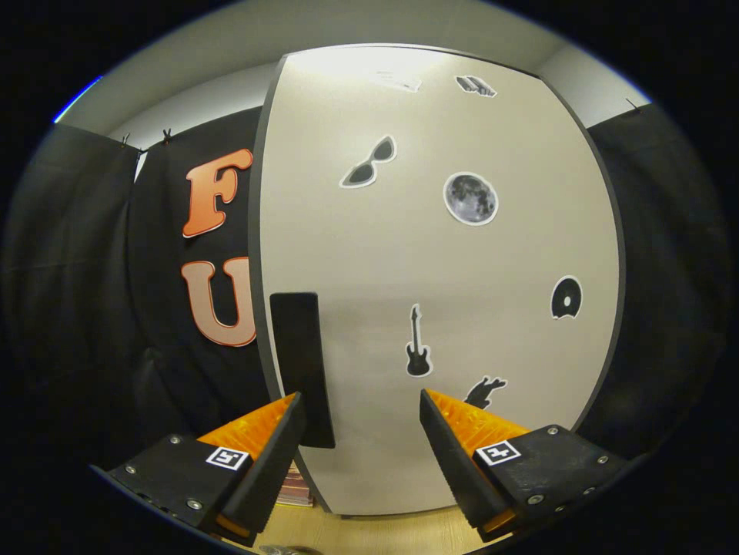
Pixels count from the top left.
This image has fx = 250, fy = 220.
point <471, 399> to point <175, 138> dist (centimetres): 76
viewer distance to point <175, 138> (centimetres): 36
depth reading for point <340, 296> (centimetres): 16
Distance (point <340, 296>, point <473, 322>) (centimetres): 10
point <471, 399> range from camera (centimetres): 16
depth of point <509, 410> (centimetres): 16
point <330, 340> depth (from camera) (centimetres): 16
